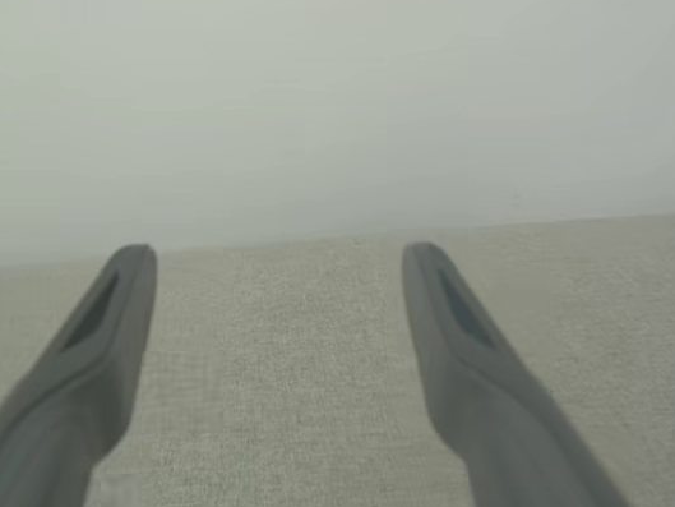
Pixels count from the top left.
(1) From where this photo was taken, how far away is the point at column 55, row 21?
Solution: 19.2 in
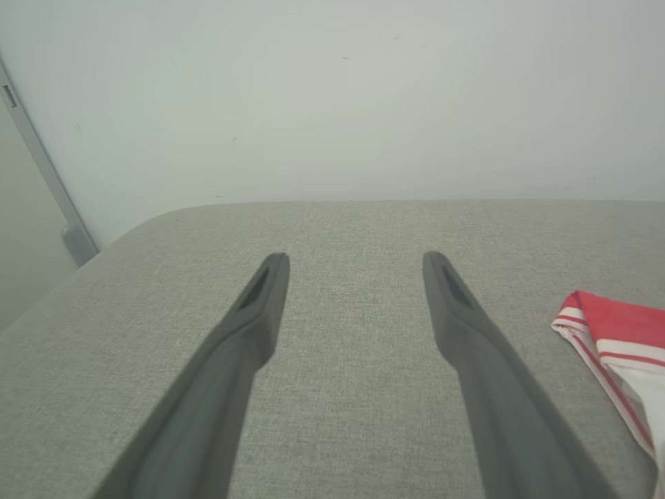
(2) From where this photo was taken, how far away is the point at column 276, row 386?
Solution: 8.7 in
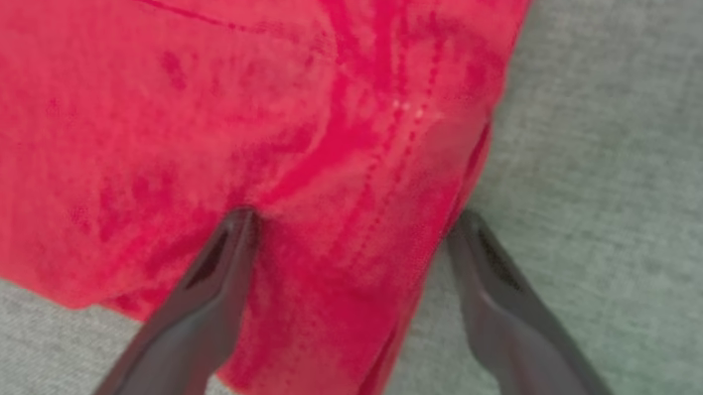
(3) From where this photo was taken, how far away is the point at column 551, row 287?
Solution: 3.6 in
